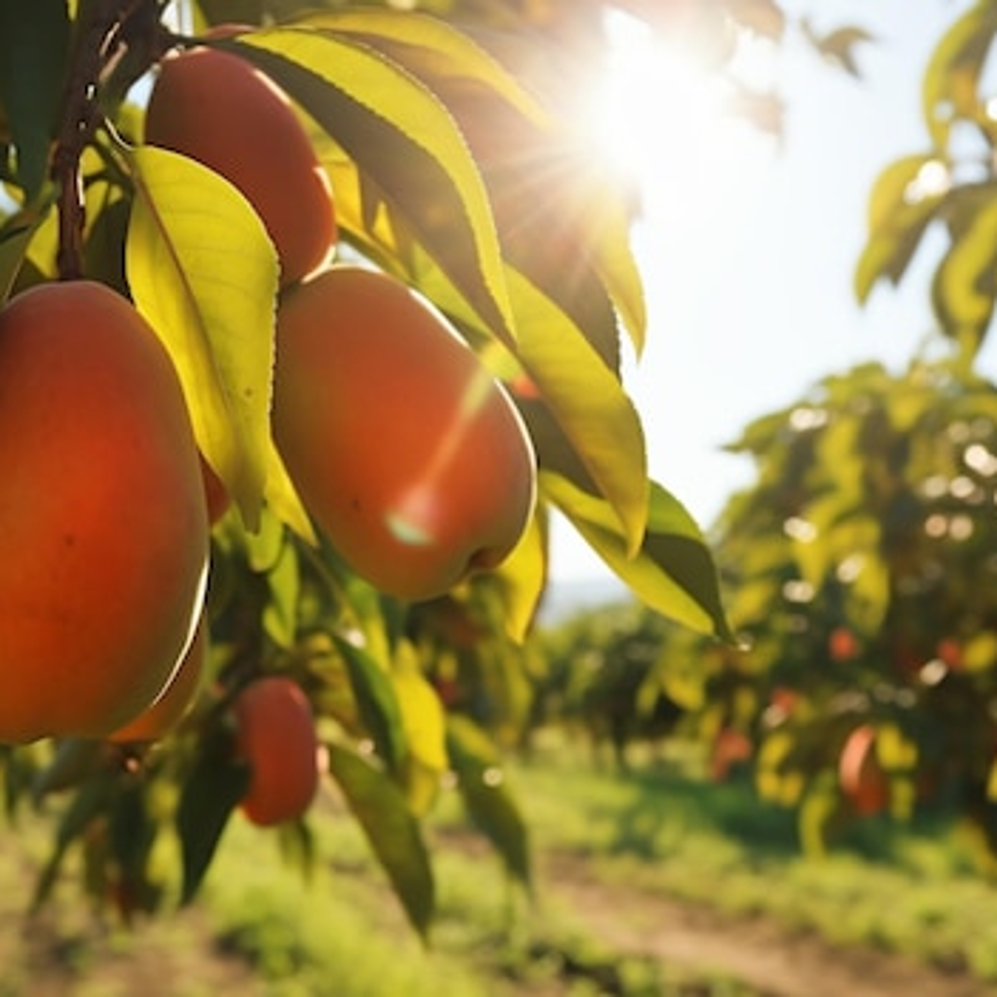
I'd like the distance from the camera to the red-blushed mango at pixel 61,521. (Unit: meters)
0.44 meters
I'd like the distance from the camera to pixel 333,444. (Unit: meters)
0.51 meters
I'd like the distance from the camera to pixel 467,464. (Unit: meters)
0.51 meters
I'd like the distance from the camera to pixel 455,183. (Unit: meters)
0.49 meters
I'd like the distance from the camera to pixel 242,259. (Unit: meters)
0.47 meters
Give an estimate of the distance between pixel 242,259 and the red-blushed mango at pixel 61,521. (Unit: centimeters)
9 centimeters
